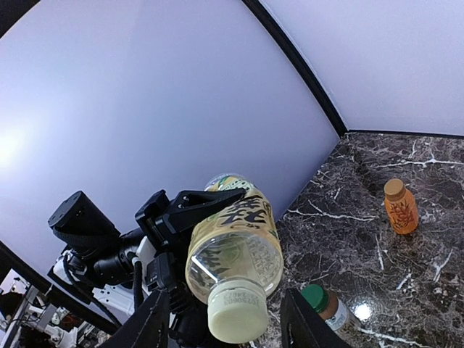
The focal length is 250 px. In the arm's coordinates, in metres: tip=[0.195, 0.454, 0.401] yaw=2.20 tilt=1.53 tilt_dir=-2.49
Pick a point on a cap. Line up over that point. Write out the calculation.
Cap: at (235, 314)
Where the gripper would land: (249, 315)
Offset right in the image ≈ -0.005 m
Offset up in the image ≈ 0.001 m
Image right, in the arm's axes = (cos(yaw), sin(yaw)) = (cos(2.20), sin(2.20)) = (-0.589, 0.808)
Image up, in the arm's axes = (-sin(yaw), cos(yaw)) = (-0.808, -0.589)
Move = offset right × image right + offset up × image up = -0.005 × (-0.589, 0.808) + 0.001 × (-0.808, -0.589) = (0.002, -0.005) m
Goal = tip + move = (0.195, 0.454) + (0.002, -0.005) = (0.197, 0.449) m
Length of the move = √(0.002² + (-0.005)²) = 0.005 m
Lined up before moving (within 0.02 m)? 0.005 < 0.02, so yes
